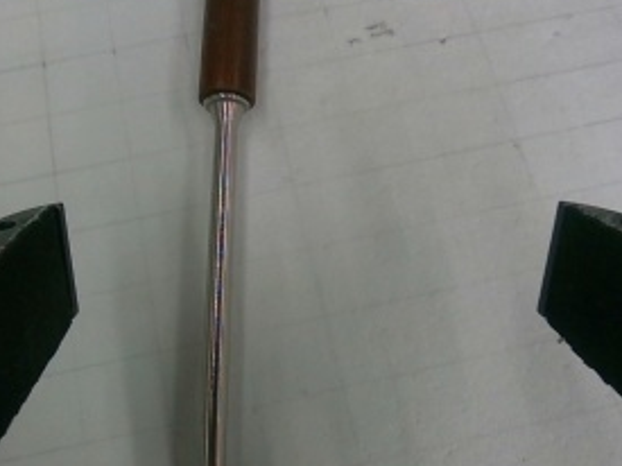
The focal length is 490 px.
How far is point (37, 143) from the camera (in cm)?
15.6
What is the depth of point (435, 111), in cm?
15.3
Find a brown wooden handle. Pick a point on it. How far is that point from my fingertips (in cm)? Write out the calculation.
Where the fingertips would meet: at (291, 229), depth ≈ 11.2 cm
Brown wooden handle: at (227, 62), depth ≈ 14.8 cm
Forward = object depth - fingertip depth = 14.8 - 11.2 = 3.6 cm
Right of the fingertips ≈ -1.6 cm
Down from the fingertips ≈ -4.8 cm
Total distance = √(forward² + right² + down²) = √(3.6² + (-1.6)² + (-4.8)²) = 6.2 cm
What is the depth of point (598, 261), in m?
0.078
